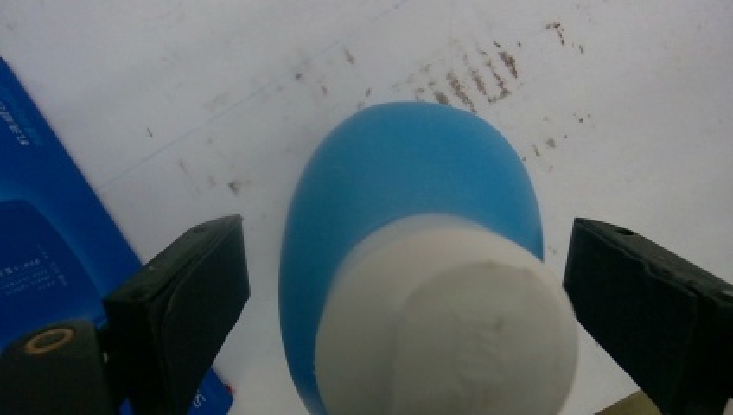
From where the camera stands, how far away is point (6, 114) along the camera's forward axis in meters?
0.192

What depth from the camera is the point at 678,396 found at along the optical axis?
2.60 inches

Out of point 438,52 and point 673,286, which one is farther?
point 438,52

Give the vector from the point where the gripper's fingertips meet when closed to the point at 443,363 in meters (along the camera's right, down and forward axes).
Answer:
(0.002, 0.015, -0.059)

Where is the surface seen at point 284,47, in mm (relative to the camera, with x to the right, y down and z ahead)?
(-48, -93, 217)

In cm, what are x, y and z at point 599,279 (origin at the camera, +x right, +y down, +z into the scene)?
(5.4, 1.6, 8.6)

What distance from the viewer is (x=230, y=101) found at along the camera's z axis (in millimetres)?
220

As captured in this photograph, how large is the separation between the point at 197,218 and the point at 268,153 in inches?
2.35

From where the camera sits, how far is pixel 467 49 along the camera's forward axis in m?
0.221

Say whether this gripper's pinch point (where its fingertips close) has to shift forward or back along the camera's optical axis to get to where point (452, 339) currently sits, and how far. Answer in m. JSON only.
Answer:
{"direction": "back", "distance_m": 0.059}

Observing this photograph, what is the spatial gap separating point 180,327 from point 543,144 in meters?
0.225

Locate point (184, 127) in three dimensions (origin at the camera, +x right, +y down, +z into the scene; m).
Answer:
(-0.108, -0.048, 0.221)

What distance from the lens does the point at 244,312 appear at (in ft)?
0.783

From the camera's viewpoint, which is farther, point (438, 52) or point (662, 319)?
point (438, 52)

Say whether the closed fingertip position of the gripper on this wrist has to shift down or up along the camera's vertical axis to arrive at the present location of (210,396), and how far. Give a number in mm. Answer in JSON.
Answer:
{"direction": "down", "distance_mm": 107}

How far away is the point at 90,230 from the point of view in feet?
0.671

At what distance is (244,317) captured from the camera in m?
0.239

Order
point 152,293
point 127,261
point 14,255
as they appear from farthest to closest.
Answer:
point 127,261
point 14,255
point 152,293

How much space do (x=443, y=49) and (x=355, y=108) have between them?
62 mm

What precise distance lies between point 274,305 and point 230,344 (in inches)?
1.54

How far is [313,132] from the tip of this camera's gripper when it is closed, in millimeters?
130

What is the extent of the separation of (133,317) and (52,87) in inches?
9.04

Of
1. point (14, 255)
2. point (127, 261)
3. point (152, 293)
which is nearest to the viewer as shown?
point (152, 293)

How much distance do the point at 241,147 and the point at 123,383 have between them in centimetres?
17.7

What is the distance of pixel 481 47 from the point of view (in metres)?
0.221

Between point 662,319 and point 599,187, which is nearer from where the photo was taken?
point 662,319

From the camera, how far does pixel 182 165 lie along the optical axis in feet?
0.736
